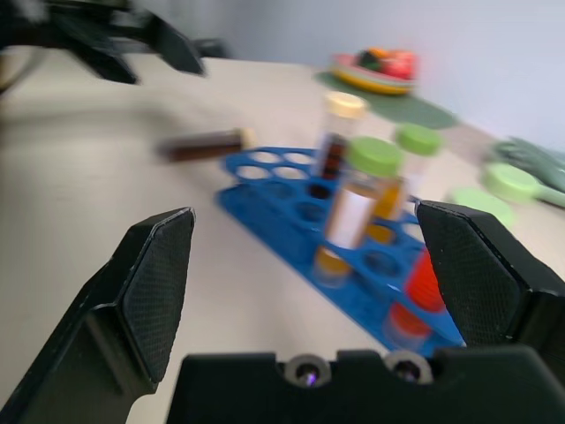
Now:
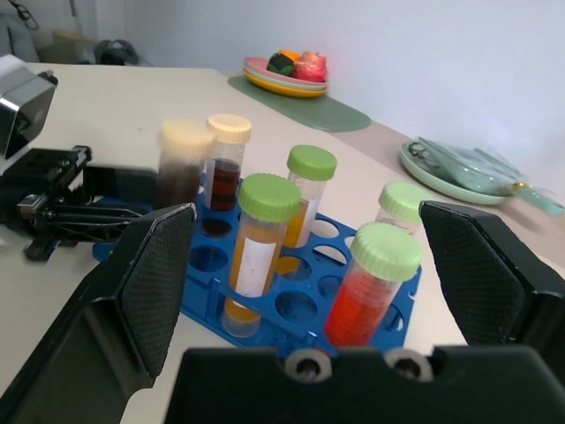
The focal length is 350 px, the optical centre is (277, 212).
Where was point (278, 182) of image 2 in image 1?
[382, 144]
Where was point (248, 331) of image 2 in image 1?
[336, 282]
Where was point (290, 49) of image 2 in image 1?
[377, 47]
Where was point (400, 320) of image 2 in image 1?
hidden
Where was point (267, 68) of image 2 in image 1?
[354, 64]
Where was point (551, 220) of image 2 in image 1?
out of view
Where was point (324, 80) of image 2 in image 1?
[412, 78]
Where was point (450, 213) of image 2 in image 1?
on the gripper
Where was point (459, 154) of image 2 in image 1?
[556, 156]
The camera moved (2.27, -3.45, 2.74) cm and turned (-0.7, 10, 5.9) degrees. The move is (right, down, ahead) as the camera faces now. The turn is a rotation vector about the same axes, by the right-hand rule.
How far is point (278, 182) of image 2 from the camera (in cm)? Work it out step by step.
Same point in image 1: (382, 144)
Lens distortion: small
Without the rotation = (382, 144) rotated by (0.7, -10, -5.9) degrees = (311, 135)
Shift in y = 135 − 182 = -47 px
Pixels from centre = 135 − 212 = -77 px
Depth = (focal length × move down − pixels from centre × move ahead) / shift = (350 × (-3.45) − (-77) × 2.74) / (-47) = (-1207.5 − (-210.98)) / (-47) = -996.52 / (-47) = 21.2 cm
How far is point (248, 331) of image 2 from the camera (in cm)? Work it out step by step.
Same point in image 1: (336, 282)
Lens distortion: small
Without the rotation = (336, 282) rotated by (0.7, -10, -5.9) degrees = (281, 273)
Shift in y = 273 − 331 = -58 px
Pixels from centre = 273 − 212 = 61 px
Depth = (focal length × move down − pixels from centre × move ahead) / shift = (350 × (-3.45) − 61 × 2.74) / (-58) = (-1207.5 − 167.14) / (-58) = -1374.64 / (-58) = 23.7 cm
